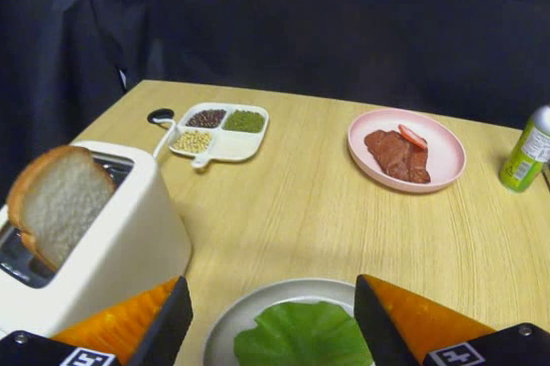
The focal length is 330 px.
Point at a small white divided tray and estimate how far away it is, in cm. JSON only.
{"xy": [221, 147], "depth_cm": 50.2}
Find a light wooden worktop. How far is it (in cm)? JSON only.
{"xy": [502, 268], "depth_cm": 31.7}
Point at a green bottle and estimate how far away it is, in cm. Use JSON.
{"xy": [532, 145], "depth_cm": 37.2}
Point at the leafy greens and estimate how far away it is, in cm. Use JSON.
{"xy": [304, 355], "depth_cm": 23.0}
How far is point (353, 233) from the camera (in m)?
0.384
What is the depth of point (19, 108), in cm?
72.0
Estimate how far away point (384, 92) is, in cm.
70.9
